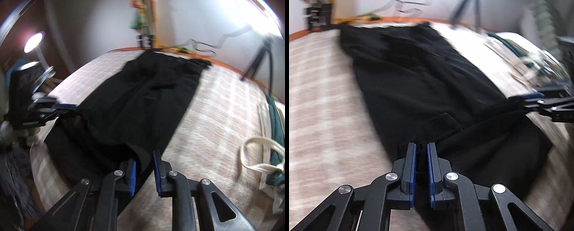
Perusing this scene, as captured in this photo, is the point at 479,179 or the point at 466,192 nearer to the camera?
the point at 466,192

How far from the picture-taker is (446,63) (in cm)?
23.0

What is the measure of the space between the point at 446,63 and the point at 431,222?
21.5 centimetres

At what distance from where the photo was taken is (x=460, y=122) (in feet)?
0.56

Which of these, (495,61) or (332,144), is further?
(495,61)

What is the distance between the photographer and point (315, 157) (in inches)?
4.39

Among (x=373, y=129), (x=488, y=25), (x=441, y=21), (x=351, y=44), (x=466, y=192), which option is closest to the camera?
(x=466, y=192)

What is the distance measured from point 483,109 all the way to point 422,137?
0.09 metres

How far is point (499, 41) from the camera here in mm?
364

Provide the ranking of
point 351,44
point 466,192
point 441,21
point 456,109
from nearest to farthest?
point 466,192, point 456,109, point 351,44, point 441,21

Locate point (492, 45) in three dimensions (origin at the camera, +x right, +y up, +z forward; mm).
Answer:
(180, 200, 388)

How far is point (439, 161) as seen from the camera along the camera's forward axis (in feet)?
0.30

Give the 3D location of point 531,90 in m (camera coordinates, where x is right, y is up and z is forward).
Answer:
(0.239, 0.055, 0.302)

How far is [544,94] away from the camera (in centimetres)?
19.2

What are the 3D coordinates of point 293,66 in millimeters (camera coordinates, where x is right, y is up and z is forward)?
(-237, 81, 172)

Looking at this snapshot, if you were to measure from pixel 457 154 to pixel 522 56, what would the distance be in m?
0.33

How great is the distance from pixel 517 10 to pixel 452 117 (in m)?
0.88

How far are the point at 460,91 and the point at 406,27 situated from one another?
237 millimetres

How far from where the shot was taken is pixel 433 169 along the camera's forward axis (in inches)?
3.29

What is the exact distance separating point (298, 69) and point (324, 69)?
5.5 centimetres

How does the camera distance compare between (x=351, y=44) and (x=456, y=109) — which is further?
(x=351, y=44)

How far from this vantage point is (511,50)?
0.34 meters

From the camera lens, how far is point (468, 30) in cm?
48.1
